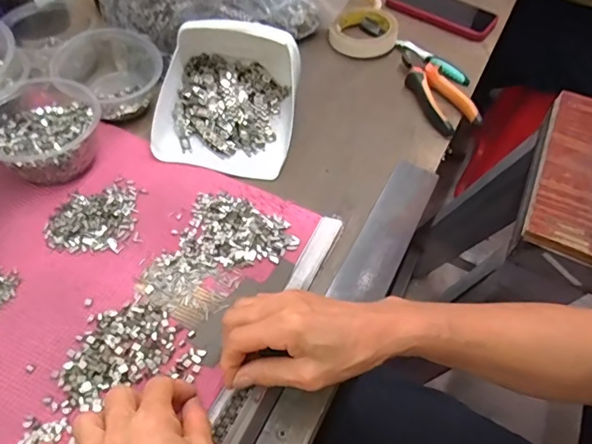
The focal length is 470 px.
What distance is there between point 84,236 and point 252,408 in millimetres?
227

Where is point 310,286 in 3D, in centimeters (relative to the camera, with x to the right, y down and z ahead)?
(1.4, 6.1, 44.2)

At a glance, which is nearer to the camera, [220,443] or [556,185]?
[220,443]

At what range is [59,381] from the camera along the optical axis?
0.36 metres

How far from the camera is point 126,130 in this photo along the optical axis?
54.2 centimetres

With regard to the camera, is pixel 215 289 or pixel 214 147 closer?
pixel 215 289

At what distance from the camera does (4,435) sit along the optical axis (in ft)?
1.13

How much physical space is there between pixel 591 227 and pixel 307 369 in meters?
0.42

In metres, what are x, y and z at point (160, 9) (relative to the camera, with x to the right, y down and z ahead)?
(-0.154, -0.242, 0.533)

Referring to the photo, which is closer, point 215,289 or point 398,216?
point 215,289

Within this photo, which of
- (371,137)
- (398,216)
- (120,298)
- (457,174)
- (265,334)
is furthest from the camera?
(457,174)

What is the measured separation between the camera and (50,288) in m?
0.41

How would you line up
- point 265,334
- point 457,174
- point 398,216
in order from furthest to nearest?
point 457,174 > point 398,216 > point 265,334

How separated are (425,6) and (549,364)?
63.1cm

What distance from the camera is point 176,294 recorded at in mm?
418

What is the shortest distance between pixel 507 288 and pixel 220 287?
402 millimetres

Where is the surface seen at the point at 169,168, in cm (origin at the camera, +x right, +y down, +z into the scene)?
(-13.6, -5.8, 50.6)

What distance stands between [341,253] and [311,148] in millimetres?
150

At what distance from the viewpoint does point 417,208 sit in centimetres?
50.0

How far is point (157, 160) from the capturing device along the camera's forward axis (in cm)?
50.9

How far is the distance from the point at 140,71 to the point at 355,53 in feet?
0.96

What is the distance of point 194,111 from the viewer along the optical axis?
1.743 feet

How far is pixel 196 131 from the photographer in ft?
1.74
